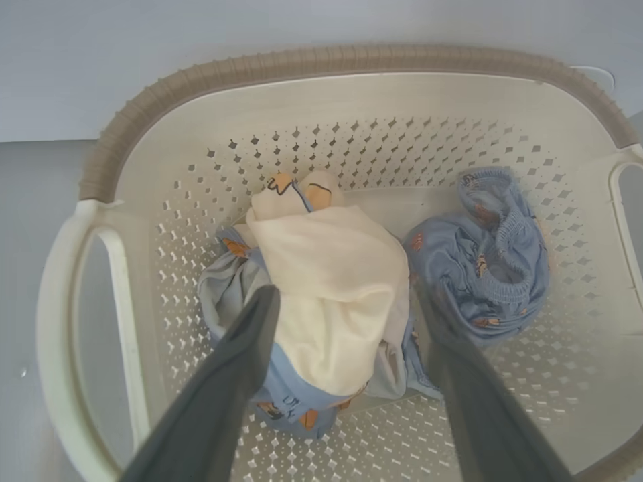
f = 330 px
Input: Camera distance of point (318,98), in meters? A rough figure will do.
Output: Point (318,98) sits about 0.17 meters away.
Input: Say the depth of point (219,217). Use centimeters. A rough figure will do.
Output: Its depth is about 22 centimeters.
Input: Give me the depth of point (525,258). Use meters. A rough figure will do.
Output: The camera is 0.22 meters from point (525,258).
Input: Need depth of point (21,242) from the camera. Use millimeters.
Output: Somewhere near 277 millimeters.
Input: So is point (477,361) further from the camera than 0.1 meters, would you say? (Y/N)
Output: N
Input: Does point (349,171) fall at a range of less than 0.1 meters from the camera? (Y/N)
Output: N
